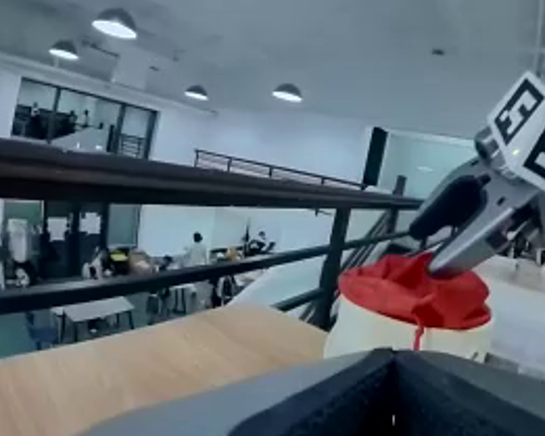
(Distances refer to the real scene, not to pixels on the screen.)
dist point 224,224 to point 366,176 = 3.5 meters
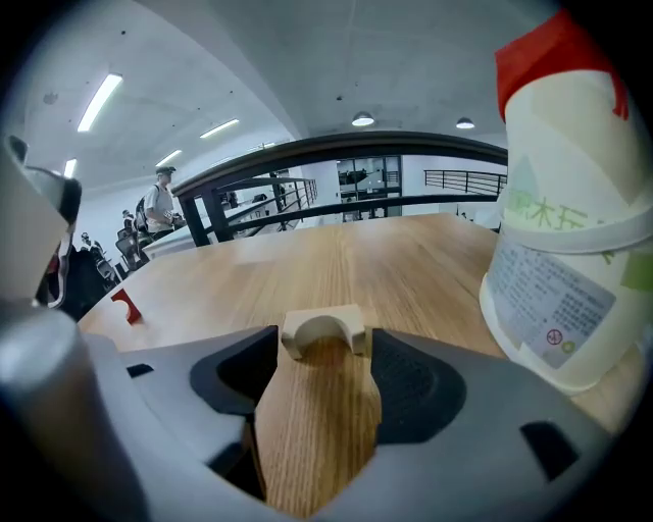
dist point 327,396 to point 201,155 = 6.4 meters
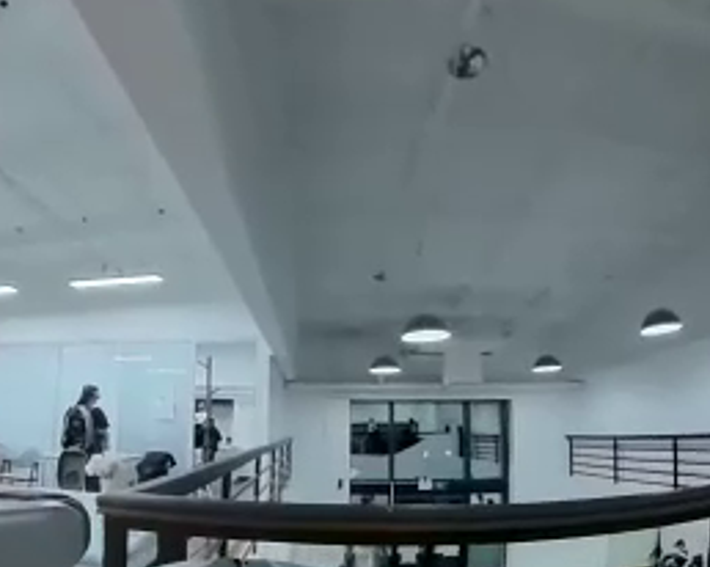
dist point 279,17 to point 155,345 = 4.3 meters
